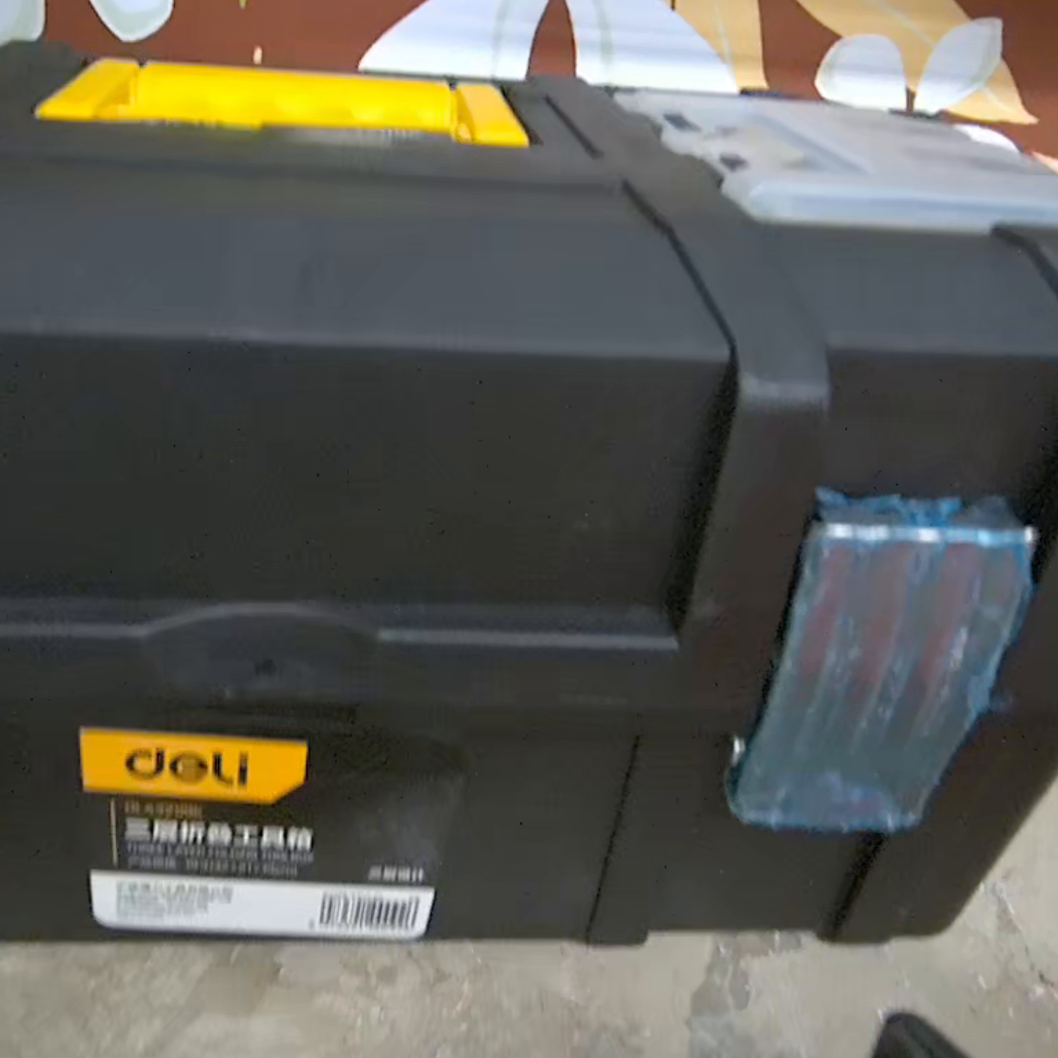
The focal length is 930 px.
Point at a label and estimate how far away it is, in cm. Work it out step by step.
Pixel: (138, 901)
Edge pixels: (91, 899), (428, 917)
Size in the image = √((428 − 91)² + (917 − 899)²) = 337 px
Physical size ≈ 8.4 cm
Distance = focal length × physical size ÷ size in the image = 930 × 8.4 ÷ 337 = 23.2 cm
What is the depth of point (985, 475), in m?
0.178
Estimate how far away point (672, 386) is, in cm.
16.3
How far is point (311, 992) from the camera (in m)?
0.242
